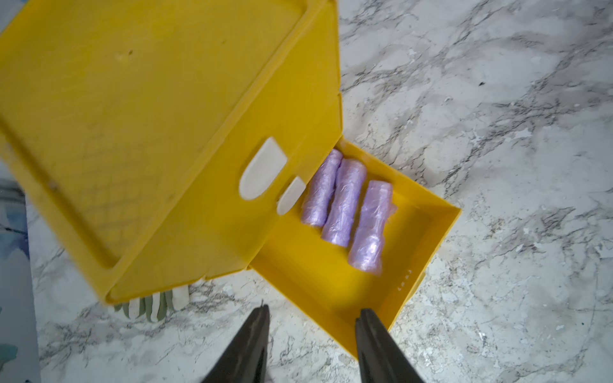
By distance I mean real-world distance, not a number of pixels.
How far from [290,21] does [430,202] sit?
0.745 ft

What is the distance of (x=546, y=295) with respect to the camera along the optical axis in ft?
0.81

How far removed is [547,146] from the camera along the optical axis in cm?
27.4

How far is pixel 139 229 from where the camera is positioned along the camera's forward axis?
10.1cm

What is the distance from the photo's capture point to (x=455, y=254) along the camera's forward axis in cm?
27.3

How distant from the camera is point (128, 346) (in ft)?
1.08

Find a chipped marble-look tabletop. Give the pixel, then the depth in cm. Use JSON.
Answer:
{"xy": [496, 132], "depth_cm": 28.9}

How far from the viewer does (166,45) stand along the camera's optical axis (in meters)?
0.12

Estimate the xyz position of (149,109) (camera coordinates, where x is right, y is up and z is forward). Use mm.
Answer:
(-84, 42, 113)

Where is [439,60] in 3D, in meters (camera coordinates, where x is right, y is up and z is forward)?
(0.194, 0.189, 0.321)

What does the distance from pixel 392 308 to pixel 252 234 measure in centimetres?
16.5

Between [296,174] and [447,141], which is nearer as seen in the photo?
[296,174]

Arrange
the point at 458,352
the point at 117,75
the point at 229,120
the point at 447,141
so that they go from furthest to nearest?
1. the point at 447,141
2. the point at 458,352
3. the point at 117,75
4. the point at 229,120

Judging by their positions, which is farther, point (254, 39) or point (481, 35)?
point (481, 35)

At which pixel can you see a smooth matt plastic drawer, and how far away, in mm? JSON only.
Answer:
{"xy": [330, 289], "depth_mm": 287}

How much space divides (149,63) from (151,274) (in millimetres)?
108

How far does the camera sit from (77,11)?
138 millimetres

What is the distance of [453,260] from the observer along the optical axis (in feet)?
0.89

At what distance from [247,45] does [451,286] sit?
31.5cm
